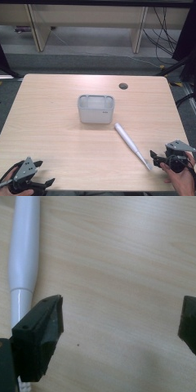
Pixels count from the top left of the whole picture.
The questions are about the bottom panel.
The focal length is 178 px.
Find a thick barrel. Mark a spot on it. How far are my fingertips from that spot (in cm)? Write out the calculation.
Where the fingertips would meet: at (119, 304), depth ~ 11.2 cm
Thick barrel: at (24, 245), depth ~ 16.5 cm
Ahead = object depth - fingertip depth = 16.5 - 11.2 = 5.3 cm
Right of the fingertips ~ -8.3 cm
Down from the fingertips ~ -5.2 cm
Total distance = sqrt(ahead**2 + right**2 + down**2) = sqrt(5.3**2 + (-8.3)**2 + (-5.2)**2) = 11.1 cm
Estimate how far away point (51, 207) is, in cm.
21.8
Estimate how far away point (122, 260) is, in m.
0.177
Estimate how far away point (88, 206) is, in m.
0.220
